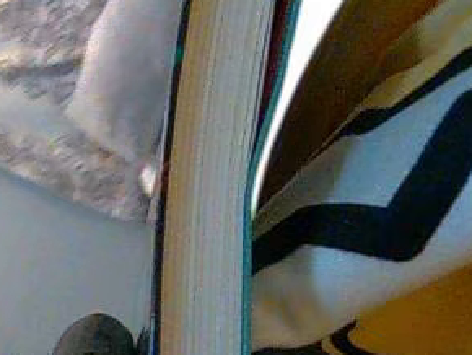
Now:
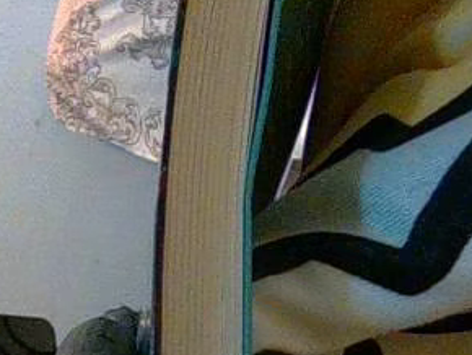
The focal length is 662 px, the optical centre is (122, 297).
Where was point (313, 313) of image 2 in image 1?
moved
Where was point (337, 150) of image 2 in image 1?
on the gripper
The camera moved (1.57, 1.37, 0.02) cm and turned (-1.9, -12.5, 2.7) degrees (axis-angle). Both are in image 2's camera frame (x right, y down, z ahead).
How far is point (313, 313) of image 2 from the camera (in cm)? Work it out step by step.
Same point in image 1: it moved, so can't triangulate
Estimated depth: about 8.0 cm
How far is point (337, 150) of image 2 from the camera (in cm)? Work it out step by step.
Same point in image 1: it moves with the camera, so can't triangulate
Estimated depth: about 8.9 cm
